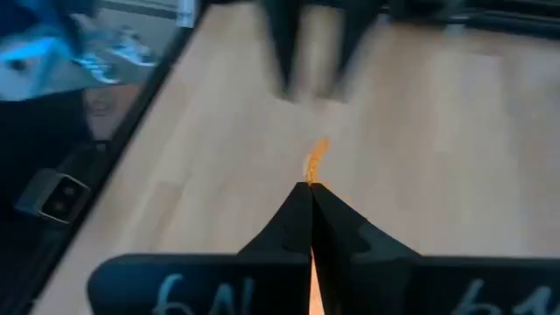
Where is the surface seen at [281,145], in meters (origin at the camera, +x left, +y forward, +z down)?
(-0.002, 0.351, -0.016)

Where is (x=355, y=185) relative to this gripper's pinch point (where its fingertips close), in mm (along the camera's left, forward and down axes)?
(-76, 214, 11)

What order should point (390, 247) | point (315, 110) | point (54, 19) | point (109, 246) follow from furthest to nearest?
point (54, 19)
point (315, 110)
point (109, 246)
point (390, 247)

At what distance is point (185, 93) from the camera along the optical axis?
1.299ft

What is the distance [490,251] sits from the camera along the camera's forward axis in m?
0.284

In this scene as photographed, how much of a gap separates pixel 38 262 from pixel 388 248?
35.9cm

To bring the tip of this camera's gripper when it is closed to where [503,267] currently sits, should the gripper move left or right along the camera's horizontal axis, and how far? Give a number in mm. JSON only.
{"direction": "right", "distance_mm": 17}

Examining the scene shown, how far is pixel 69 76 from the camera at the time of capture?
1.256 metres

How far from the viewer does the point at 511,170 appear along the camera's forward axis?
32.6 cm

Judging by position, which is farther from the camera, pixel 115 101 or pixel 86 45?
pixel 86 45

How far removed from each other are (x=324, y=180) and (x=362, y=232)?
0.259 metres

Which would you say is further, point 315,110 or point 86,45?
point 86,45

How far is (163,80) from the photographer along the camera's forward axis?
0.406 metres

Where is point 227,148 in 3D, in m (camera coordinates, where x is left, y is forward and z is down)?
(0.063, 0.351, -0.013)

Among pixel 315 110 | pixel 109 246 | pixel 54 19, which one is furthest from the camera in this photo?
pixel 54 19

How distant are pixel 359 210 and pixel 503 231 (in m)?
0.149

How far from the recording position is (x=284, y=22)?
0.429 feet

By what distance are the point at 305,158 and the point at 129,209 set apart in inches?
8.19

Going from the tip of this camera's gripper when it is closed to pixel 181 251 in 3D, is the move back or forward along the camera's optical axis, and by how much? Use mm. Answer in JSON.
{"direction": "forward", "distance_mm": 184}

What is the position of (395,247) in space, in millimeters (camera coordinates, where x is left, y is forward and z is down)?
(-26, 63, 20)

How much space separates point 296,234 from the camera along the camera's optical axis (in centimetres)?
6.9

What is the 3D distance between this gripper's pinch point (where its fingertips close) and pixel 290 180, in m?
0.219

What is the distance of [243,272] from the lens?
0.035 m

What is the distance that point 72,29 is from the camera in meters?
1.030

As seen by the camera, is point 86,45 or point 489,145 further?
point 86,45

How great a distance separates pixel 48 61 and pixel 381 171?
147.4cm

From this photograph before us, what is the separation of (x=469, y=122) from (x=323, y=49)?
223mm
